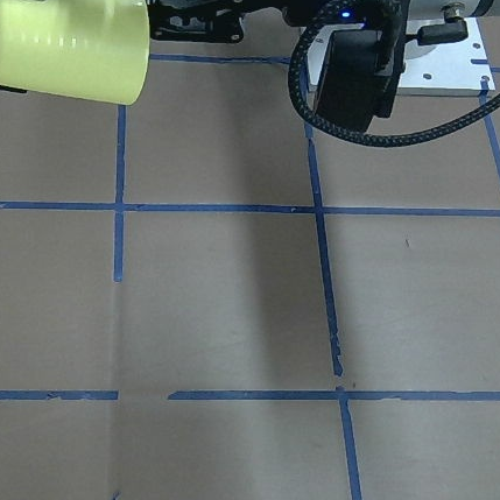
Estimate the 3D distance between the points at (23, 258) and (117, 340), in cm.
15.2
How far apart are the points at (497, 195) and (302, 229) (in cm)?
25.3
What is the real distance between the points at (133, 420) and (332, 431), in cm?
20.6
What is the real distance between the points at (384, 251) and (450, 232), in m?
0.093
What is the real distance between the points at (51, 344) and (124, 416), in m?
0.114
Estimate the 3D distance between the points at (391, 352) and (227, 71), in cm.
44.1
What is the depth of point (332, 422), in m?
0.849
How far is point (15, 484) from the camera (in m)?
0.803
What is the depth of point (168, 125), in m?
1.035
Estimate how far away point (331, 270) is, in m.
0.939
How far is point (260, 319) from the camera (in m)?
0.904
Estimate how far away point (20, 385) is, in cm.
85.7
